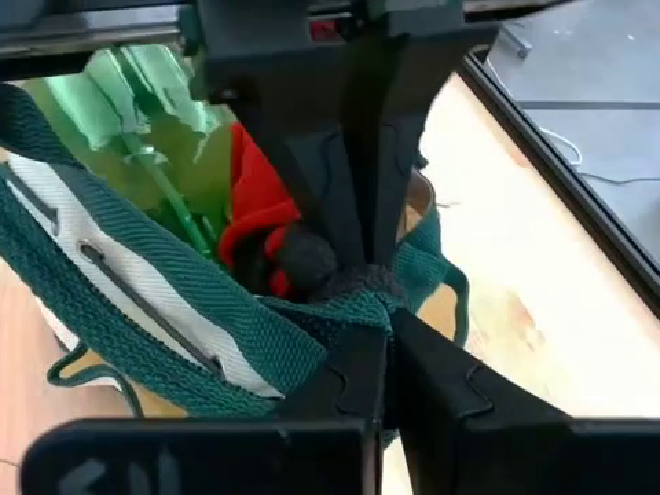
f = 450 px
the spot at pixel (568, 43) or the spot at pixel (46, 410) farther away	spot at pixel (568, 43)
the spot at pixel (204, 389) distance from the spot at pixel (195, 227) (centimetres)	5.7
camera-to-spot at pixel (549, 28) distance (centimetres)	307.1
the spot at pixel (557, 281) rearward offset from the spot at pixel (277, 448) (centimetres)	31.2
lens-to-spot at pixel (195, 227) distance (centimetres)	15.1
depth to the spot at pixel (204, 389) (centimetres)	11.7
